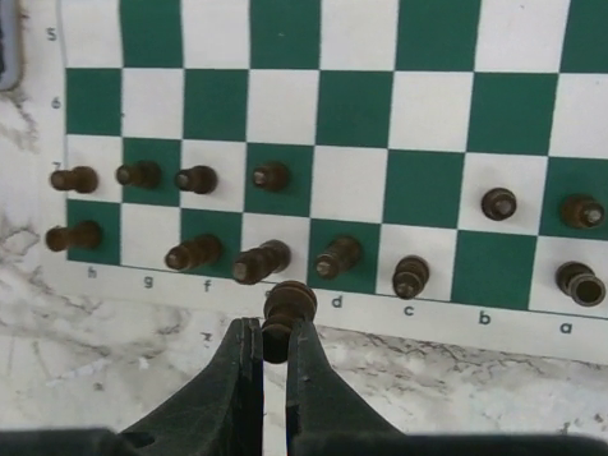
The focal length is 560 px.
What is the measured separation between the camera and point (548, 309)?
0.265m

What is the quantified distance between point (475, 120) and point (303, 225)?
99 mm

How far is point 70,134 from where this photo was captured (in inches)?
12.63

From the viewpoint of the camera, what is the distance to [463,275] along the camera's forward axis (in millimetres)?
273

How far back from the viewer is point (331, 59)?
0.914ft

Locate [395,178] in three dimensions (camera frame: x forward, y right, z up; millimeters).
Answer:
(277, 45, 24)

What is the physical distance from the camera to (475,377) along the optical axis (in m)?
0.278

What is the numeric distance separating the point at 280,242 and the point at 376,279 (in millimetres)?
54

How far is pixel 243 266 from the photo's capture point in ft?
0.838

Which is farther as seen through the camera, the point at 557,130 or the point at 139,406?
the point at 139,406

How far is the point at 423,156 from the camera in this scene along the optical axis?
27.2 centimetres

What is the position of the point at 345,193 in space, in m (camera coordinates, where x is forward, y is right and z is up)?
(0.284, 0.021, 0.017)

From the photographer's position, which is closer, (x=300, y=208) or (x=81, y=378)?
(x=300, y=208)

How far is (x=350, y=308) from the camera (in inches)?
11.40

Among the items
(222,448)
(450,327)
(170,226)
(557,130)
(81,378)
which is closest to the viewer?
(222,448)

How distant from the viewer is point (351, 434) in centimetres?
3.4

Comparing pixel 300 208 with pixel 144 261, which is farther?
pixel 144 261

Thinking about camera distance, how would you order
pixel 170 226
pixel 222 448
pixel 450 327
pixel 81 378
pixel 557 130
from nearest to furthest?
pixel 222 448 < pixel 557 130 < pixel 450 327 < pixel 170 226 < pixel 81 378

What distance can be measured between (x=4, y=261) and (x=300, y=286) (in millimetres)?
258

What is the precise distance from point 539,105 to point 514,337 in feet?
0.363

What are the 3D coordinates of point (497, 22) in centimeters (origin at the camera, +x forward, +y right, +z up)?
(25.8, 8.8, 9.3)

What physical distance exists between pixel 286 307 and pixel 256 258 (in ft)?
0.357

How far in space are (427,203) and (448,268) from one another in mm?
34
